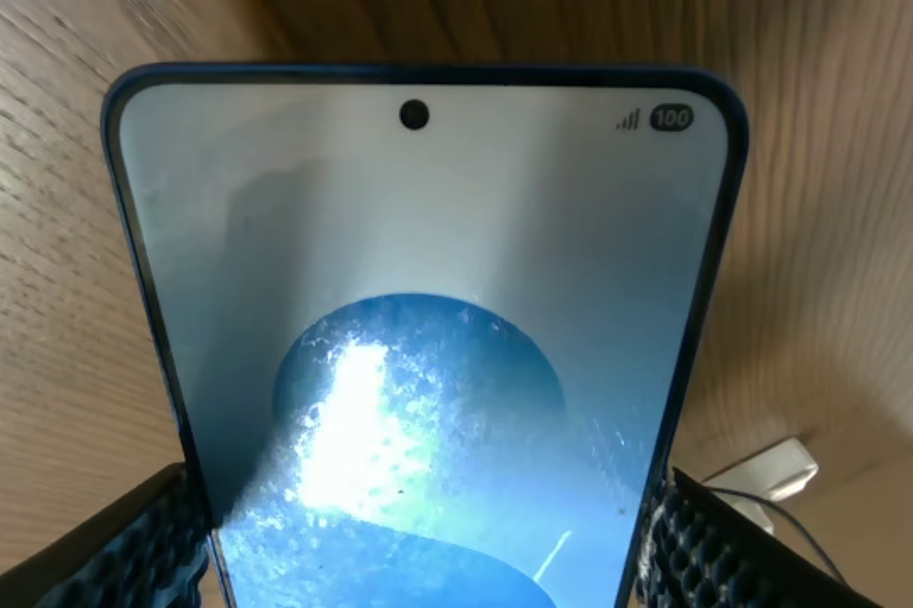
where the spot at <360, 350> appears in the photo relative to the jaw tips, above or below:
Above.
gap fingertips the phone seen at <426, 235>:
5 centimeters.
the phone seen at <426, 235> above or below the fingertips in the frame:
Above.
